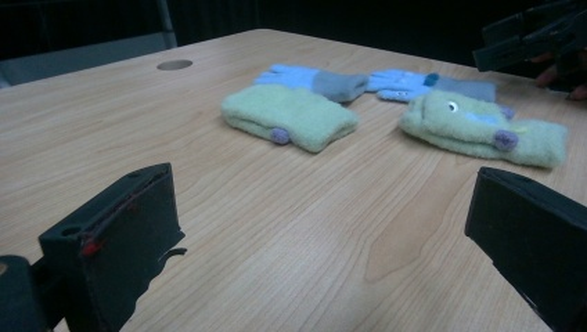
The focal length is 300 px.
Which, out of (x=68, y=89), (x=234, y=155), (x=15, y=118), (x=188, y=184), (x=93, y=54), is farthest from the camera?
(x=93, y=54)

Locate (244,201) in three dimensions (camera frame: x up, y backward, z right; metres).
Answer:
(-0.022, -0.192, -0.031)

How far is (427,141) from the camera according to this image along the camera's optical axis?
0.813 feet

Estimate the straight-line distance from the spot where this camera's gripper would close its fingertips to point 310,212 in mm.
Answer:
73

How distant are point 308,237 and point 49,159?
217 millimetres

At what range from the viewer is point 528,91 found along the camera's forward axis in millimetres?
325

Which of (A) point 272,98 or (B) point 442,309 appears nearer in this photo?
(B) point 442,309

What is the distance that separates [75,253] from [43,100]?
380 mm

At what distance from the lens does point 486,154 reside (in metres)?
0.23

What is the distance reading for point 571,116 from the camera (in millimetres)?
277

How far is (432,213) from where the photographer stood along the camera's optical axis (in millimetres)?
180

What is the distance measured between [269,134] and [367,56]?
0.904 ft

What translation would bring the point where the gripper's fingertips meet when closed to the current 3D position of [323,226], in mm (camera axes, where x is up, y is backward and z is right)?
(-27, -61, 8)

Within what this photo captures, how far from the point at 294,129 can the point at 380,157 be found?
0.07m

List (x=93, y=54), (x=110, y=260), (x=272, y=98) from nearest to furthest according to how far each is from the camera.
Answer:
(x=110, y=260) < (x=272, y=98) < (x=93, y=54)

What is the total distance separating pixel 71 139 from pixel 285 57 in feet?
0.97

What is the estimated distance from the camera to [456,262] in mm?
152

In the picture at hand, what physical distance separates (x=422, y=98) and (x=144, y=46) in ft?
4.94

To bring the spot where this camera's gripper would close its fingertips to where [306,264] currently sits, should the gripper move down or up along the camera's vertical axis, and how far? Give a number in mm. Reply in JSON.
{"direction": "down", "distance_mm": 43}

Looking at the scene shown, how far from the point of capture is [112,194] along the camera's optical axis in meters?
0.07

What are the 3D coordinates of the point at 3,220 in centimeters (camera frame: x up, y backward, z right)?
(-3.3, -18.2, -17.7)

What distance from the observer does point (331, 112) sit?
0.25 metres

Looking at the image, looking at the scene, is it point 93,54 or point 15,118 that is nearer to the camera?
point 15,118

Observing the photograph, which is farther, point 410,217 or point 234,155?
point 234,155

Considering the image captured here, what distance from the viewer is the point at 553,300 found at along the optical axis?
6.6cm

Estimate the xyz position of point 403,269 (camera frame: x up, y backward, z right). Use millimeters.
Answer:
(-51, -150, 55)

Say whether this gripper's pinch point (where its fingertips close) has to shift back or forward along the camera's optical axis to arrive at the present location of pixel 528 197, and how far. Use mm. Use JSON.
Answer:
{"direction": "back", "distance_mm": 42}
